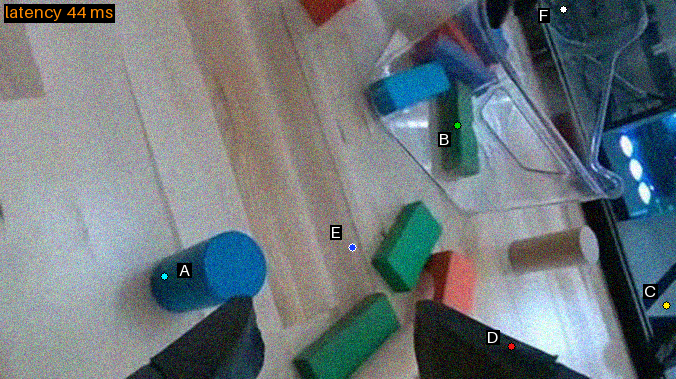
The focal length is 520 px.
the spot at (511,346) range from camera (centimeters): 8
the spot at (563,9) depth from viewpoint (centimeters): 60
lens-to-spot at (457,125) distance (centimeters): 42
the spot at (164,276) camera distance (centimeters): 23
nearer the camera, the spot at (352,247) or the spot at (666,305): spot at (352,247)
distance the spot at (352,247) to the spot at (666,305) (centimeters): 317
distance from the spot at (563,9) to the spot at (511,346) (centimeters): 60
